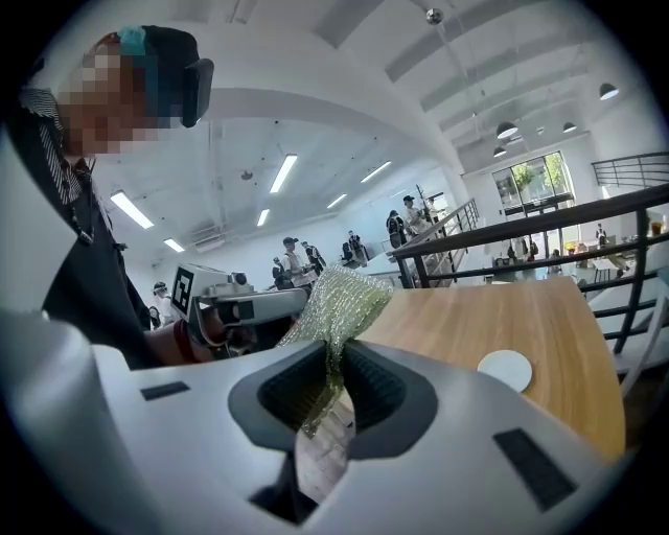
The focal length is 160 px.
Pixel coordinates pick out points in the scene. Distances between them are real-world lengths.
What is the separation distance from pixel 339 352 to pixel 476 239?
919 mm

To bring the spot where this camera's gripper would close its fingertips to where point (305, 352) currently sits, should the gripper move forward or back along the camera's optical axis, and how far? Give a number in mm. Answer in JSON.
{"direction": "back", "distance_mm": 22}

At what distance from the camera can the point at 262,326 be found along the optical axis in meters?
0.166

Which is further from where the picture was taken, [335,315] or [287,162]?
[287,162]

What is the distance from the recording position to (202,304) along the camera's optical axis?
0.144m

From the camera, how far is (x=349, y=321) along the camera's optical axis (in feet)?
0.347

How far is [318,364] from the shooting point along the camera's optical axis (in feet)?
0.299

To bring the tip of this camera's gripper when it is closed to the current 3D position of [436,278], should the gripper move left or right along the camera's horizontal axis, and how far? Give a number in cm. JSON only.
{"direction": "right", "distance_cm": 66.1}

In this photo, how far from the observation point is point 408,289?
1037 mm

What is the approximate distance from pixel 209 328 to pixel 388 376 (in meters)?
0.183

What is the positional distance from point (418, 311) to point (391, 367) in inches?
30.72

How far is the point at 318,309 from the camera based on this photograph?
0.390 feet

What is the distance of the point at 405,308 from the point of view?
0.805 metres

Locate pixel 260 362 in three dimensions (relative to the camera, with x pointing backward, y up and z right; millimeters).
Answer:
(-68, -50, -38)

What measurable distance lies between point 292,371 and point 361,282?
7.5 cm

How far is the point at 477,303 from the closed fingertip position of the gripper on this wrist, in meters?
0.791

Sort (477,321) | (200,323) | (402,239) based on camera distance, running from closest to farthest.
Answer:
(200,323) < (477,321) < (402,239)

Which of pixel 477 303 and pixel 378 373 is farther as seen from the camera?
pixel 477 303

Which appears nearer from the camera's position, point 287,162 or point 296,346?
point 296,346

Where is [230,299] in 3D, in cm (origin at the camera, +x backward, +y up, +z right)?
(-14.7, -3.8, -11.2)

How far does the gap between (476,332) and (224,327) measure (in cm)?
69.8

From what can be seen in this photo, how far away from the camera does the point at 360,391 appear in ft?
0.267

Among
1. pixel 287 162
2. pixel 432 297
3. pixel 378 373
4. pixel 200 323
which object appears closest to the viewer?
pixel 378 373

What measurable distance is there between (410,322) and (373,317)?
681 mm

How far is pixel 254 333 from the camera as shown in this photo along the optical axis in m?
0.164

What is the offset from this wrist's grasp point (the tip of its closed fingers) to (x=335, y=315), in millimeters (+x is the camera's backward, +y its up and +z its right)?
(-4, 16, 6)

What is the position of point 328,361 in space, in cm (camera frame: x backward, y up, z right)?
(-9.9, -6.8, -0.5)
